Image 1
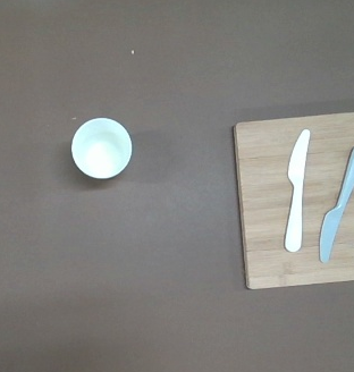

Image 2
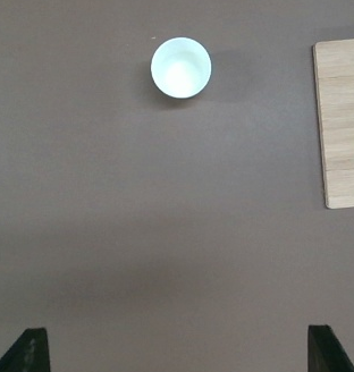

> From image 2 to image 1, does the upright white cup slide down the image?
Yes
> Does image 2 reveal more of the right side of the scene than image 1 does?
No
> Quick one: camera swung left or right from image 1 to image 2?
Left
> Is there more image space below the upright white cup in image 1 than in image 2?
No
